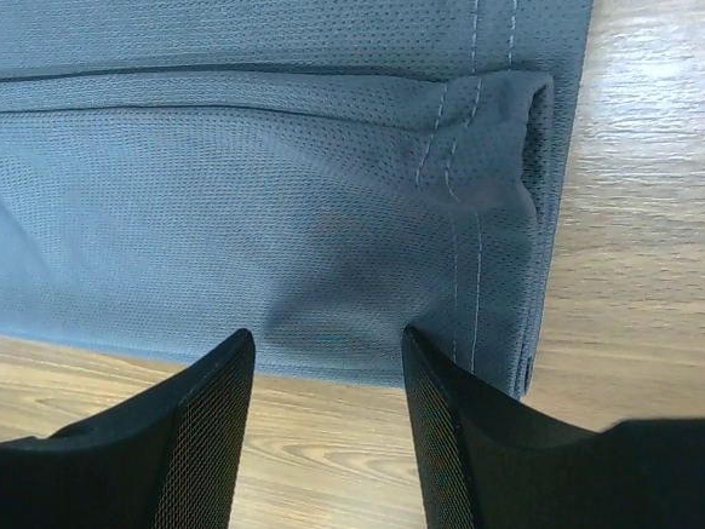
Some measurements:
Input: For the spot at (649, 62) and the spot at (167, 85), which is farther from the camera?
Output: The spot at (167, 85)
Input: For the spot at (682, 404) and the spot at (351, 36), which is farther from the camera?
Output: The spot at (682, 404)
Input: For the spot at (637, 524) and the spot at (668, 73), which is farther from the camera?
Output: The spot at (668, 73)
Input: Calculate the distance from the spot at (637, 524) to the spot at (167, 85). (in millimeters)
Output: ~121mm
